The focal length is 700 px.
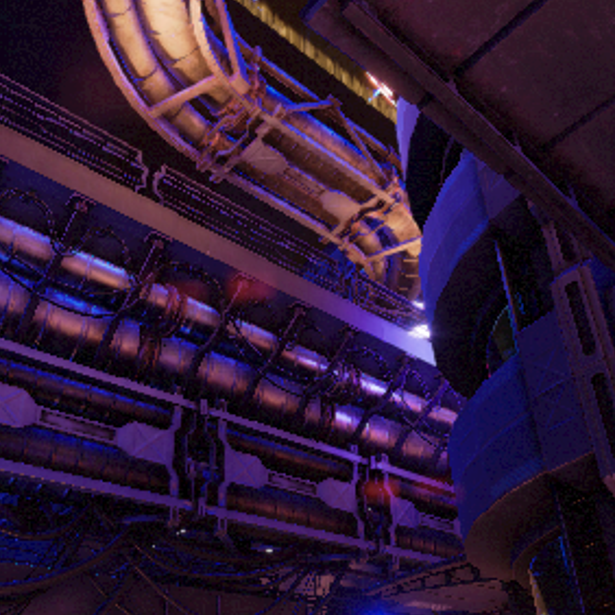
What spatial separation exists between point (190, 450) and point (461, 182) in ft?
32.2

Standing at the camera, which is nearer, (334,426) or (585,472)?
(585,472)

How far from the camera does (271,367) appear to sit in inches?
608

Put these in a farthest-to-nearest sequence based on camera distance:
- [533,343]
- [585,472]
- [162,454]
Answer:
[162,454]
[533,343]
[585,472]

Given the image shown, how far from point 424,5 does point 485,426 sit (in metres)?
4.86

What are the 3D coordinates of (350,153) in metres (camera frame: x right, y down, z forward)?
(1.21, -4.10, 20.19)

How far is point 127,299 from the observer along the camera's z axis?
13.5 metres

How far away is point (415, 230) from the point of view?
73.1 feet

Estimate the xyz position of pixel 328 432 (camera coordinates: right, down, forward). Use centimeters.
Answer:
(52, 322, 1713)

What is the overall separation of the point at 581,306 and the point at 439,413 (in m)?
12.7

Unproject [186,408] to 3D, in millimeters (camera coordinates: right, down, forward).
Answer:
(-2461, 2149, 14140)

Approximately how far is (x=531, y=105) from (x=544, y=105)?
3.1 inches

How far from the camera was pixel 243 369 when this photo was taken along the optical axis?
1604cm

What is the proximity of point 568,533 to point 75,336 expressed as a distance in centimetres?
1024

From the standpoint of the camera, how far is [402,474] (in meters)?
17.7

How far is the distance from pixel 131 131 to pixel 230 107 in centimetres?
5901

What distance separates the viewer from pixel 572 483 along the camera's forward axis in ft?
20.2

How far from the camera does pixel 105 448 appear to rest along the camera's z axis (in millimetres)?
13025

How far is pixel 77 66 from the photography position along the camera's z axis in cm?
6778

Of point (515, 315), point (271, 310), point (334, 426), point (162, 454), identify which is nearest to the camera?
point (515, 315)

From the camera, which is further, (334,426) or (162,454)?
(334,426)

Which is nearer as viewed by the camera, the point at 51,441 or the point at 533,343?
the point at 533,343

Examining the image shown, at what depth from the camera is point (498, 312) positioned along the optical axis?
8.92 m
